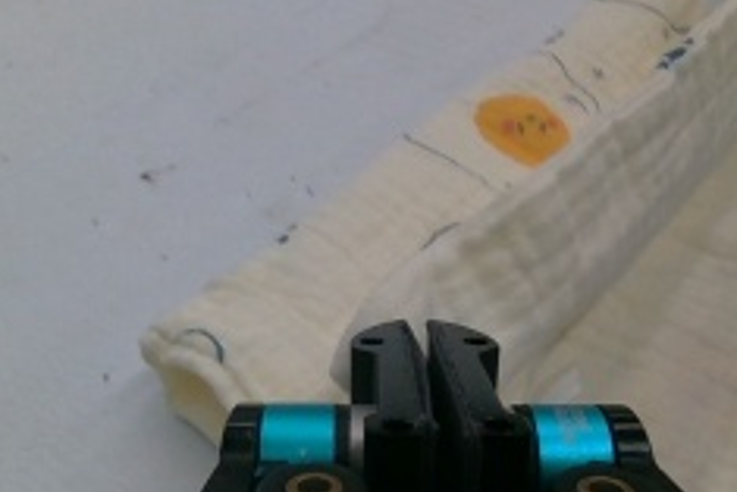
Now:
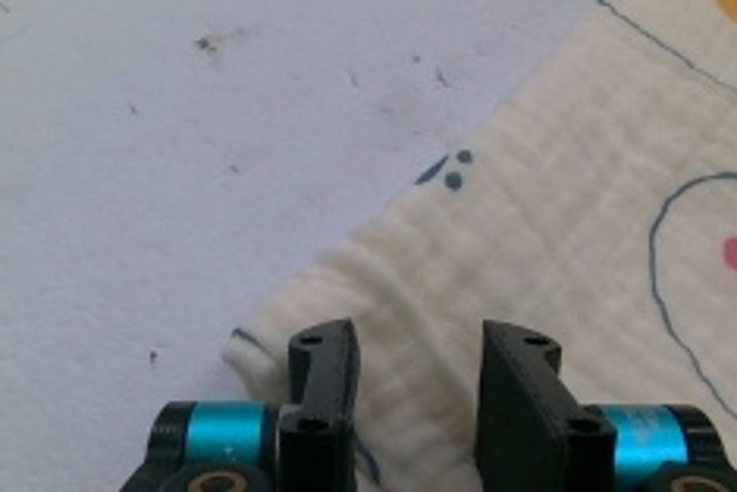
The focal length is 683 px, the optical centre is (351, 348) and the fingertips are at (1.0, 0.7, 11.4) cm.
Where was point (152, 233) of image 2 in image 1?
[107, 301]
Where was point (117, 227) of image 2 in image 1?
[83, 298]
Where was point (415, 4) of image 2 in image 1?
[294, 142]
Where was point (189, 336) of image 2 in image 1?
[131, 363]
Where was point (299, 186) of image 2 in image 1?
[208, 266]
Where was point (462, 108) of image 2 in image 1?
[322, 209]
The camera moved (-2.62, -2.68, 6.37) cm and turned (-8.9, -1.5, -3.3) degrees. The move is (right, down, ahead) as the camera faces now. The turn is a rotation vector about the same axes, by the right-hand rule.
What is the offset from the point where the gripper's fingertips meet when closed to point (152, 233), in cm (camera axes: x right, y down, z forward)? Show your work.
Match in image 1: (107, 301)
Lens distortion: small
Without the rotation = (107, 301) rotated by (8.9, 1.5, 3.3) degrees = (127, 179)
Parallax in y = 179 - 233 = -54 px
Pixels from centre = 179 - 348 = -169 px
Depth = (focal length · move down - pixels from centre · move ahead) / parallax = (683 · (-2.68) - (-169) · 6.37) / (-54) = (-1830.44 - (-1076.53)) / (-54) = -753.91 / (-54) = 14.0 cm
Right of the camera = (x - centre x) · depth / focal length = (152 - 351) · 14.0 / 683 = -4.1 cm
Down from the camera = (y - centre y) · depth / focal length = (233 - 348) · 14.0 / 683 = -2.4 cm
From the fingertips = (right, down, depth) - fingertips = (-4.1, -2.4, 14.0) - (1.0, 0.7, 11.4) = (-5.1, -3.1, 2.6) cm
Would the fingertips close on that exact spot? no
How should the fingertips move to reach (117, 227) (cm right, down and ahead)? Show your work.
Match in image 1: (83, 298)
Lens distortion: small
Without the rotation = (83, 298) rotated by (8.9, 1.5, 3.3) degrees = (103, 175)
Parallax in y = 175 - 227 = -52 px
Pixels from centre = 175 - 348 = -173 px
Depth = (focal length · move down - pixels from centre · move ahead) / parallax = (683 · (-2.68) - (-173) · 6.37) / (-52) = (-1830.44 - (-1102.01)) / (-52) = -728.43 / (-52) = 14.0 cm
Right of the camera = (x - centre x) · depth / focal length = (117 - 351) · 14.0 / 683 = -4.8 cm
Down from the camera = (y - centre y) · depth / focal length = (227 - 348) · 14.0 / 683 = -2.5 cm
From the fingertips = (right, down, depth) - fingertips = (-4.8, -2.5, 14.0) - (1.0, 0.7, 11.4) = (-5.8, -3.2, 2.6) cm
Would the fingertips close on that exact spot? no
